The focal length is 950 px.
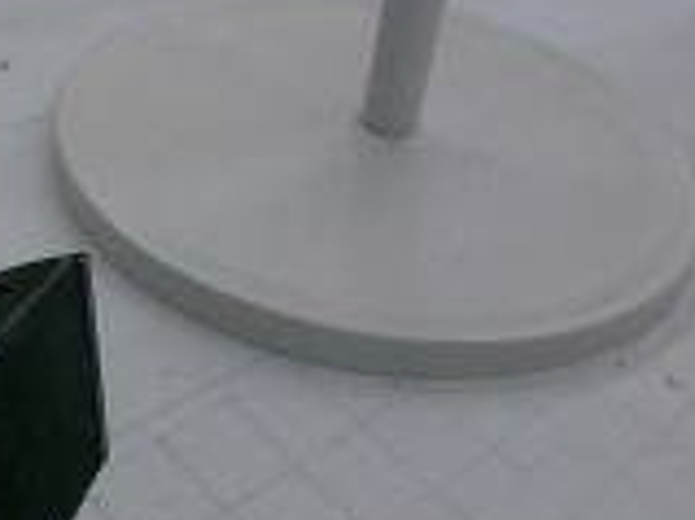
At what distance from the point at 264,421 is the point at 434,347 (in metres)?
0.045

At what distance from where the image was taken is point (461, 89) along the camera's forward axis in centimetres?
34.1

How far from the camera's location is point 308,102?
1.043 ft

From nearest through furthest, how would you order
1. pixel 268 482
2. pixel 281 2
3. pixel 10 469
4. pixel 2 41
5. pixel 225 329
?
pixel 10 469, pixel 268 482, pixel 225 329, pixel 2 41, pixel 281 2

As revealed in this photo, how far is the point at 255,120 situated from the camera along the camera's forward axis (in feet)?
0.993

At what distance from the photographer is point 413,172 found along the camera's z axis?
0.956ft

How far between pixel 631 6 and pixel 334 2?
0.546 ft

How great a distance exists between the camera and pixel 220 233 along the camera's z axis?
25.3 cm

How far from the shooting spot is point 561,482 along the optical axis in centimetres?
21.5

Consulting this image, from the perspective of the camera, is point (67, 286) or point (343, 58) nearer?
point (67, 286)

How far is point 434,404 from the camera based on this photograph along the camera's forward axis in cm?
23.0

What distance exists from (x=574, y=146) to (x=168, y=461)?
0.590 ft

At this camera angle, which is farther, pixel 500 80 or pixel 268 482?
pixel 500 80

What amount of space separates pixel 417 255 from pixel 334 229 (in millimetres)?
24

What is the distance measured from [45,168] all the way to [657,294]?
18.2 centimetres

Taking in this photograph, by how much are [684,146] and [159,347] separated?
221 millimetres

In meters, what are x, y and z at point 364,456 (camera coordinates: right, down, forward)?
(0.004, 0.044, 0.214)

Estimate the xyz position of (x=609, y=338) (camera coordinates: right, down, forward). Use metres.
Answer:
(0.070, 0.021, 0.252)

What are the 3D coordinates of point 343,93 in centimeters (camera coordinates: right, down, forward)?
(-0.1, -5.7, 32.5)

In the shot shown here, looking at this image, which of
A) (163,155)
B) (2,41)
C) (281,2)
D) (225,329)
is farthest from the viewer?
(281,2)

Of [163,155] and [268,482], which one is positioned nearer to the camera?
[268,482]

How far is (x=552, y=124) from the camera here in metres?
0.328

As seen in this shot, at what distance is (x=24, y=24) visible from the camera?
361 mm
